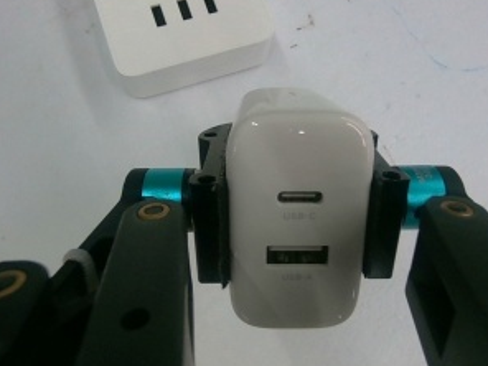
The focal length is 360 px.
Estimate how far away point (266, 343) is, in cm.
19.2
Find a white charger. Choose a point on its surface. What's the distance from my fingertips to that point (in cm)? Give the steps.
Where the fingertips would meet: pixel (283, 193), depth ≈ 11.2 cm
White charger: pixel (300, 144), depth ≈ 8.2 cm
Forward = object depth - fingertip depth = 8.2 - 11.2 = -3.0 cm
Right of the fingertips ≈ 0.2 cm
Down from the fingertips ≈ -1.3 cm
Straight-line distance = sqrt(forward^2 + right^2 + down^2) = sqrt((-3.0)^2 + 0.2^2 + (-1.3)^2) = 3.3 cm
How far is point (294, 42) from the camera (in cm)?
22.6
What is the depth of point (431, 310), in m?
0.071
